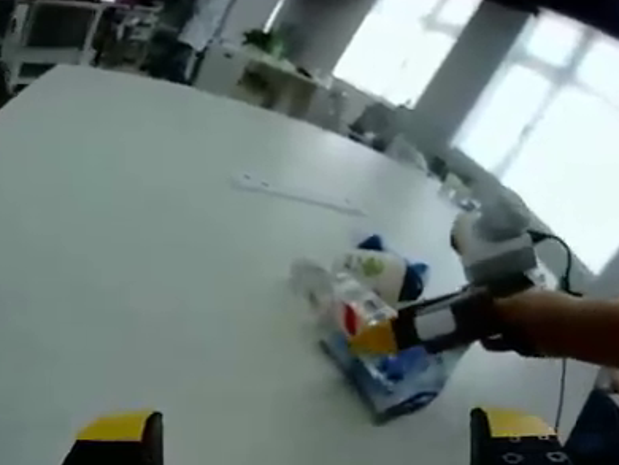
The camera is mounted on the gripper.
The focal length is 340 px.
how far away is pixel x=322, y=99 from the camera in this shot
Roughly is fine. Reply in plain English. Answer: Relative to the camera, pixel x=322, y=99 sits at a depth of 3226 mm.
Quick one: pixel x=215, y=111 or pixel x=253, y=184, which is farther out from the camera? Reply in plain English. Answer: Between pixel x=253, y=184 and pixel x=215, y=111, the object deeper in the scene is pixel x=215, y=111.
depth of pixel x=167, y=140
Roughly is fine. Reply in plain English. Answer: Pixel x=167, y=140 lies at roughly 541 mm from the camera.
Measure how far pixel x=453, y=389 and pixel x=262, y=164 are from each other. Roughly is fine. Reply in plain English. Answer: A straight line from pixel x=453, y=389 to pixel x=262, y=164 would be 506 mm long.
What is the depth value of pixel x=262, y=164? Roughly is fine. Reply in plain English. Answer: The range from the camera to pixel x=262, y=164 is 640 mm.
